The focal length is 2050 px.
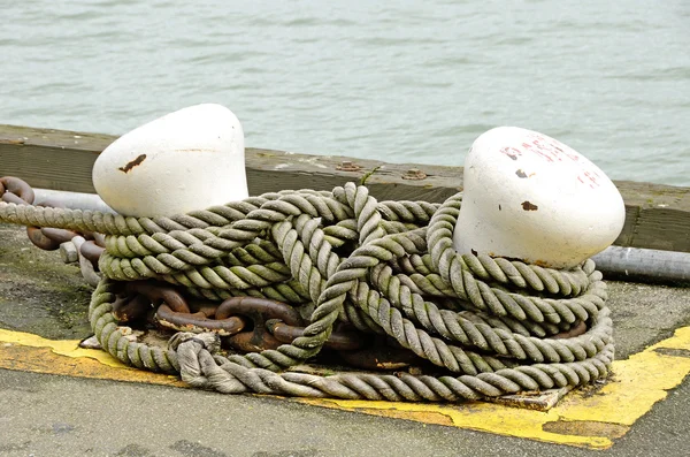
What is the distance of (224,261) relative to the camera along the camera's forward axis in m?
6.53

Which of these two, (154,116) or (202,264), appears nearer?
(202,264)

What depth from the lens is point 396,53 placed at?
24663mm

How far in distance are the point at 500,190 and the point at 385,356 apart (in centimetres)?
65

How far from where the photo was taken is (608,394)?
6.15 metres

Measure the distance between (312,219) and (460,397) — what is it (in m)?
0.84

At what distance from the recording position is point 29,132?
10022mm

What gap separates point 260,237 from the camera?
6542 millimetres

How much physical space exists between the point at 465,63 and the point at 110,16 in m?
6.49

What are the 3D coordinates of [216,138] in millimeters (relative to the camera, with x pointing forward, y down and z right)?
(6629, -290, -414)

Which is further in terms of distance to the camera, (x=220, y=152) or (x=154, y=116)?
(x=154, y=116)

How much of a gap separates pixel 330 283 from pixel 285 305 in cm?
35

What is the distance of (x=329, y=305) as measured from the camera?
5985mm

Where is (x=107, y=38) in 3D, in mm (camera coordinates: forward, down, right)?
(26343, -2435, -3048)

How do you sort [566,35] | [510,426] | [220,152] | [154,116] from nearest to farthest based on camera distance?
[510,426] → [220,152] → [154,116] → [566,35]

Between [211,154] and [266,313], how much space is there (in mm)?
592

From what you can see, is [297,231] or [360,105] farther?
[360,105]

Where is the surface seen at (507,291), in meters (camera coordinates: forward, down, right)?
(6.08, 0.19, 0.48)

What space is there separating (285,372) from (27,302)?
1.80 meters

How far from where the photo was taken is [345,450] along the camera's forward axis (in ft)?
17.4

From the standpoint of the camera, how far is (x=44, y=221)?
727 centimetres

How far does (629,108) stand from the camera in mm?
20796

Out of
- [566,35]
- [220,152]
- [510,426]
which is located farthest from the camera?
[566,35]
